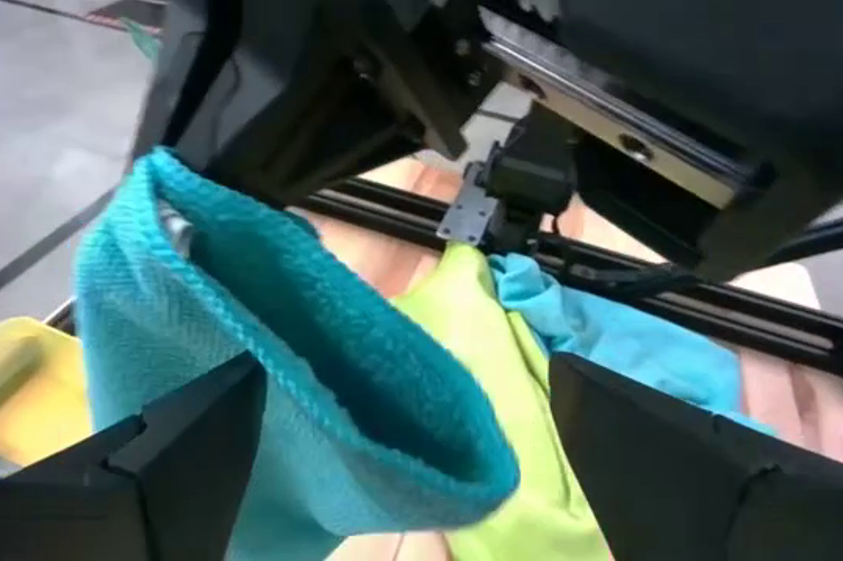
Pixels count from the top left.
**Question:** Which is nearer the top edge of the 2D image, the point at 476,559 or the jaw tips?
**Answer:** The jaw tips

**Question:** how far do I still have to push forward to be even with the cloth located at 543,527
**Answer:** 198 mm

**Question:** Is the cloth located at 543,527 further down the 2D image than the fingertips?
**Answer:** Yes

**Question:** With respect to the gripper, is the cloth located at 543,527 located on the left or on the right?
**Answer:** Right

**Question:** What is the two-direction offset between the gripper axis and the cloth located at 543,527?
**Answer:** Right: 126 mm, down: 247 mm

